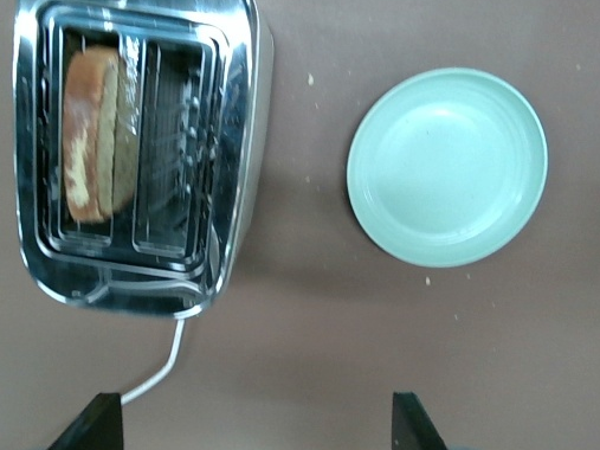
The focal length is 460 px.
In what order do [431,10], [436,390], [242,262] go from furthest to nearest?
1. [436,390]
2. [242,262]
3. [431,10]

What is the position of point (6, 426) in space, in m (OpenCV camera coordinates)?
(-0.380, 0.261, 0.576)

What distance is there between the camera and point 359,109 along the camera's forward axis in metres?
0.47

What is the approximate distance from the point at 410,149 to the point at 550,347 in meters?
0.30

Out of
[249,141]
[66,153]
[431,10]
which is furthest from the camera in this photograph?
[431,10]

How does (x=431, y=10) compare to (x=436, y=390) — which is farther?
(x=436, y=390)

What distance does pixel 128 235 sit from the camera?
317mm

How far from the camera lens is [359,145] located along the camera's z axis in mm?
459

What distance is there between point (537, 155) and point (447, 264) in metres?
0.14

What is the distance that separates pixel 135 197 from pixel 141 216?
1.5cm

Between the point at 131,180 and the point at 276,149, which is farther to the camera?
the point at 276,149

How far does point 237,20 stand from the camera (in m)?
0.28

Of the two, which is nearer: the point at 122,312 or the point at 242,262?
the point at 122,312

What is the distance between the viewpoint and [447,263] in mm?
493

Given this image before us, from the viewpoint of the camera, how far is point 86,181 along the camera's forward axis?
0.26 m

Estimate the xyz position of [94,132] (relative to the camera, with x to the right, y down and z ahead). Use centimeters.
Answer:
(-11.4, -5.1, 25.0)

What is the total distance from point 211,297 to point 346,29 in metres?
0.29

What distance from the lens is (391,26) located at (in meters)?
0.45

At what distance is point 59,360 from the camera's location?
1.800 ft

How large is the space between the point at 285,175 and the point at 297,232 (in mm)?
64

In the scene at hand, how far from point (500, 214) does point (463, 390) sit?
8.92 inches

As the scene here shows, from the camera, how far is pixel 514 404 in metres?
0.57

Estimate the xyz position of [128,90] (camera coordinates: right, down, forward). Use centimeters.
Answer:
(-10.8, -8.4, 28.5)
